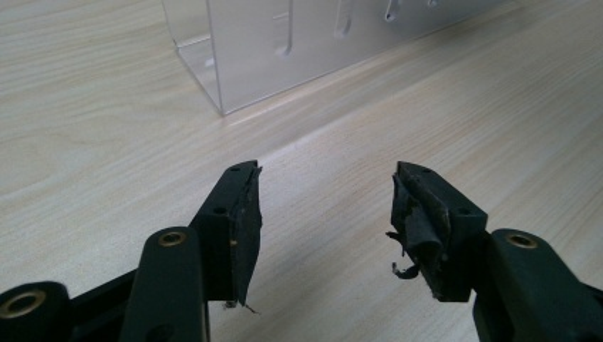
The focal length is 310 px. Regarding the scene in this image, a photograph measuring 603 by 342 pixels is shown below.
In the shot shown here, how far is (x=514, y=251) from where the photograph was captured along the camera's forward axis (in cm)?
6.4

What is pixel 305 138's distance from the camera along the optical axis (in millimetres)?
170

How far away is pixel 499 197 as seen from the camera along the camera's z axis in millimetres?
165

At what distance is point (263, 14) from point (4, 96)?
14.5cm

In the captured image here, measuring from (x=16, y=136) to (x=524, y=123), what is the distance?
288 millimetres

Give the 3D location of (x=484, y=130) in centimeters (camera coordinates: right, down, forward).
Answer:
(11.3, -2.5, 19.0)

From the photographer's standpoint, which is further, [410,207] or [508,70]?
[508,70]

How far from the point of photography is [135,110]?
0.167 m

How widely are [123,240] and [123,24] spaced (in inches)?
5.92

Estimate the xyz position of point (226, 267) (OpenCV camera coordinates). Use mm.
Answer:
(-18, 23, 73)

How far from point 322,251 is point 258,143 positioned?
6.6 centimetres

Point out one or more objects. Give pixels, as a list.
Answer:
- clear rack [285, 43]

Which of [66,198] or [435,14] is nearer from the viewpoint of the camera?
[66,198]

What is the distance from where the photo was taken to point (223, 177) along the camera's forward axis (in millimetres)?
91

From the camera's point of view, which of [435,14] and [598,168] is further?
[435,14]

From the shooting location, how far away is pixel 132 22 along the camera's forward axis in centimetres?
20.5

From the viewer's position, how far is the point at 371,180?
0.161 metres

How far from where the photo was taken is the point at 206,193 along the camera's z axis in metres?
0.147
